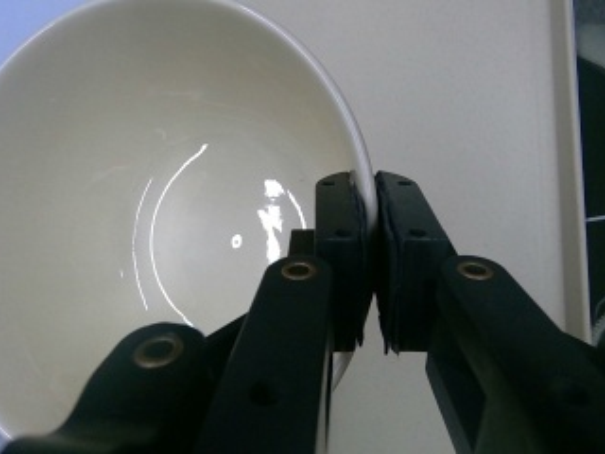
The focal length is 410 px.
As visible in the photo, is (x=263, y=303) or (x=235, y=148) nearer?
(x=263, y=303)

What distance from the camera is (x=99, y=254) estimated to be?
6.24 inches

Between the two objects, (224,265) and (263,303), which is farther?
(224,265)

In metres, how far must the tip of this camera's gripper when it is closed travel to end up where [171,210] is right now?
0.084

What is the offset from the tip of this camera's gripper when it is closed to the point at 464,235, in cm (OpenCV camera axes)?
(7.1, 0.9, 10.0)

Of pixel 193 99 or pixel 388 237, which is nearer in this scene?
pixel 388 237

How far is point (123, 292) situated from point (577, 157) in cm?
21.6

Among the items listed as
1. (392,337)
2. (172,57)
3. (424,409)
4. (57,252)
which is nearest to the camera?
(392,337)

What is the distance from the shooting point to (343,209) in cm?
9.3

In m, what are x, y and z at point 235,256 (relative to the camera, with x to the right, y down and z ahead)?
(-0.026, 0.011, 0.161)

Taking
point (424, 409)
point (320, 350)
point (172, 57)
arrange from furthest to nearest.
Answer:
point (424, 409)
point (172, 57)
point (320, 350)

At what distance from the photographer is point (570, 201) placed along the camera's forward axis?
0.639 feet

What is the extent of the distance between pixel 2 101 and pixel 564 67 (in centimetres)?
24.7

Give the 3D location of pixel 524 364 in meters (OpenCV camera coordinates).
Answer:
(0.029, 0.018, 0.052)

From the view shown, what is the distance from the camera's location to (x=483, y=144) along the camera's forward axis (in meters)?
0.214

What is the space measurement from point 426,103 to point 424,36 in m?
0.042

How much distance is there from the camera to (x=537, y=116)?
0.691 feet

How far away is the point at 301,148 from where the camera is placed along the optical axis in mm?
144

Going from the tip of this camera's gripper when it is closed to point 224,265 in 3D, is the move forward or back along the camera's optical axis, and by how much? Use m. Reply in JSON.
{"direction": "forward", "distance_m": 0.056}

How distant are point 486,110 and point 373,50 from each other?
74mm

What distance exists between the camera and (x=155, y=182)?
0.159 meters

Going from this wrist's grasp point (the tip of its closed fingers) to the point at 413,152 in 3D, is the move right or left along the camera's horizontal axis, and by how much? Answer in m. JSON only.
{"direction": "right", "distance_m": 0.048}

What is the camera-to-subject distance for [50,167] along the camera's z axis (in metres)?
0.143

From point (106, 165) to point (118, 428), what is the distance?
0.400ft

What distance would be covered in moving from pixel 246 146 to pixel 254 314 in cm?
9.7

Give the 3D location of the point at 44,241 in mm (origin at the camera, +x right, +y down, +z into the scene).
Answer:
(-88, 5, 148)

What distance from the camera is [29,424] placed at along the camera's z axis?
0.123m
